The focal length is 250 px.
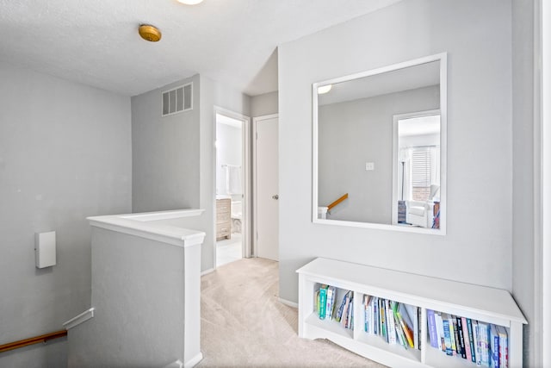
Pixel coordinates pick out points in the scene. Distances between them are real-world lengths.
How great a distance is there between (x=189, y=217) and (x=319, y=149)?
1719mm

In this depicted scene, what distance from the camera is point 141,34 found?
84.0 inches

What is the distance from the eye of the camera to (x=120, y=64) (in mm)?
2805

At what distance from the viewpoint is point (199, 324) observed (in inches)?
58.6

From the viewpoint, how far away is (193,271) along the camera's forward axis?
146cm

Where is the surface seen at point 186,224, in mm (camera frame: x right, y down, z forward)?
(-1011, 459, 2881)

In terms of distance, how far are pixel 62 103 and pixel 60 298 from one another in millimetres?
2414

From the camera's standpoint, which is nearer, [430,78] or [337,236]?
[430,78]

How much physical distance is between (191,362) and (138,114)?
11.4 feet

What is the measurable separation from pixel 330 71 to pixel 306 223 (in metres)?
1.26

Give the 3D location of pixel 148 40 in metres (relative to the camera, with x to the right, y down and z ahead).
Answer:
(-1.14, -1.28, 2.28)

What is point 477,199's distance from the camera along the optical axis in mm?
1501

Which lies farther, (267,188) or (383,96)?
(267,188)

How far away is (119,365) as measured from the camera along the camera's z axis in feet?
6.15

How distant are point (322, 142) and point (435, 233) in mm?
1025

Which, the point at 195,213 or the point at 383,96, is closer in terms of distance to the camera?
the point at 383,96

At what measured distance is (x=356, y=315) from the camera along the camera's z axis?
63.1 inches

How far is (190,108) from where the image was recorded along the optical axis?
10.3ft

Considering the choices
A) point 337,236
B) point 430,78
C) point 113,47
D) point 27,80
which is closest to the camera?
point 430,78

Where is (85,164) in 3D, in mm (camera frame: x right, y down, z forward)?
(-2538, -265, 3395)

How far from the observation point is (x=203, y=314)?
2.08m

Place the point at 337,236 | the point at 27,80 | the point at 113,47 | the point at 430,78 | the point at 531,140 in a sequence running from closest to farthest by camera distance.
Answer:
the point at 531,140, the point at 430,78, the point at 337,236, the point at 113,47, the point at 27,80

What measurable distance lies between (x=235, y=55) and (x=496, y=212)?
2.51 m
